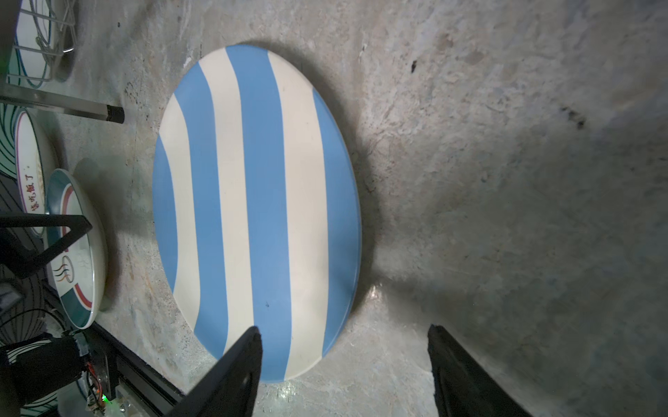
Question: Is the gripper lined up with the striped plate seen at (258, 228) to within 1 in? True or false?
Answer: False.

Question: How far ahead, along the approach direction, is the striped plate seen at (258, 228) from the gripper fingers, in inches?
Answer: 2.6 in or so.

